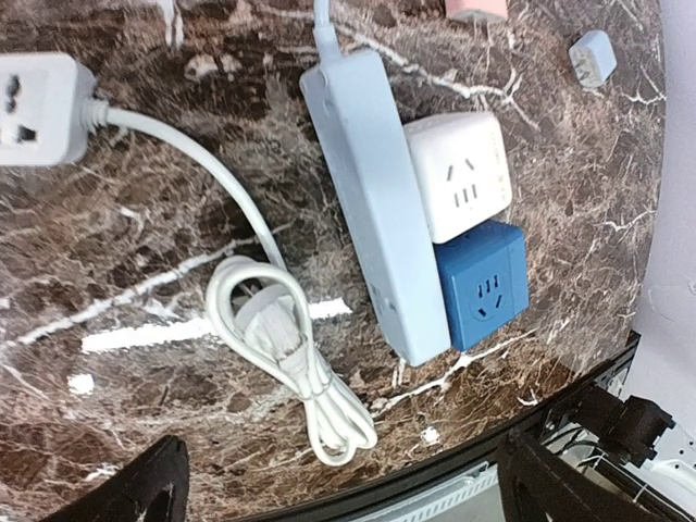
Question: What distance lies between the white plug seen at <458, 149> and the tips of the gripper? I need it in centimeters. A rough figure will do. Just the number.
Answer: 14

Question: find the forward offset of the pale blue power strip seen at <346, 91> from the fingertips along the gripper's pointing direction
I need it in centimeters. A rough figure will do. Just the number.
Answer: 10

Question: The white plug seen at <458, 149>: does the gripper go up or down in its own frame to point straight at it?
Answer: up

